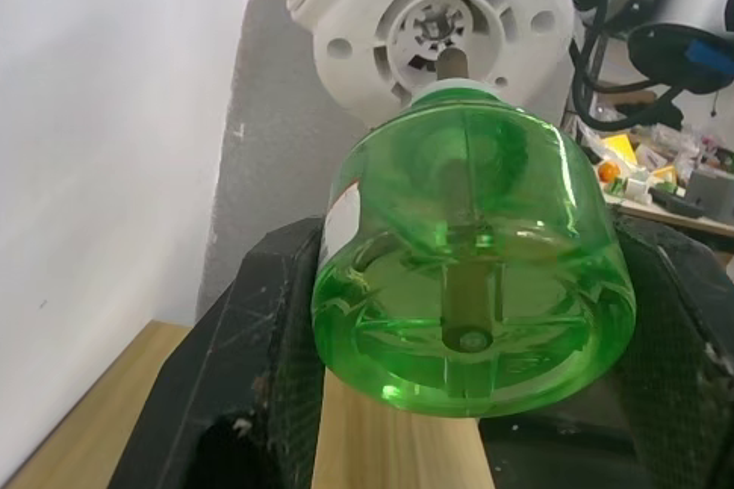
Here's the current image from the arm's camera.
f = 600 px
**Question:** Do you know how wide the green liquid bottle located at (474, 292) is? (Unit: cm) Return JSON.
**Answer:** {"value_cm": 3.8}

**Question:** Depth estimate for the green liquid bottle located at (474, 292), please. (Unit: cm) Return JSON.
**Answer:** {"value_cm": 7.2}

